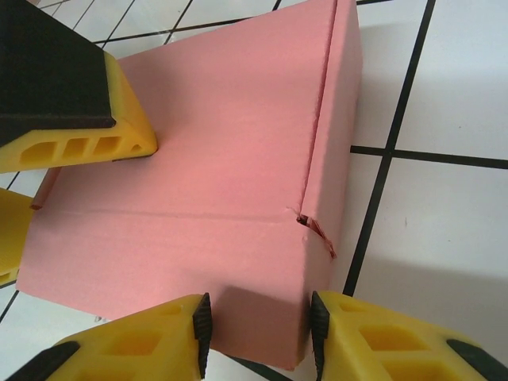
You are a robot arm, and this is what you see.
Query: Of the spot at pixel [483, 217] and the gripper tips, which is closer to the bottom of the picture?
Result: the gripper tips
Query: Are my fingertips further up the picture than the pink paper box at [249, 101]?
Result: no
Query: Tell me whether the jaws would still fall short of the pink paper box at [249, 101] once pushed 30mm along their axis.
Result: yes
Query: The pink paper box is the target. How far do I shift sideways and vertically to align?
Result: 4mm to the left, 50mm up
